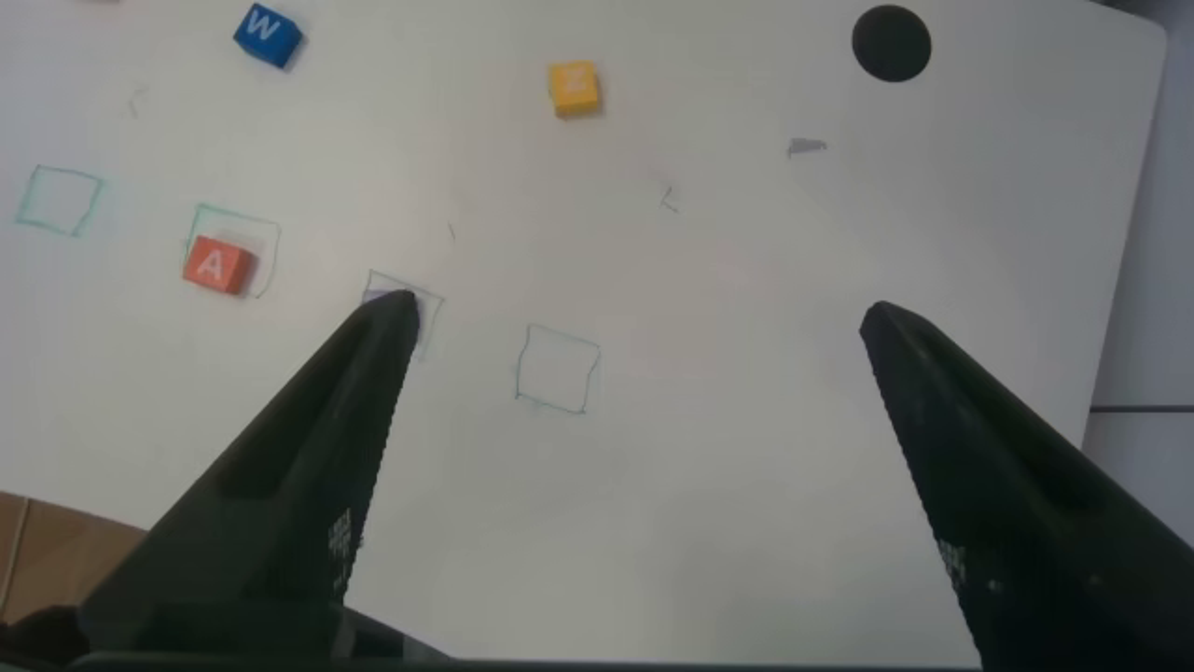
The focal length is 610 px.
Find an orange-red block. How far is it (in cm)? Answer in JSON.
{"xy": [217, 262], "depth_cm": 38.1}
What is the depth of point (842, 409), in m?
0.409
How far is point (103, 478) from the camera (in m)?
0.380
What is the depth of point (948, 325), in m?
0.418
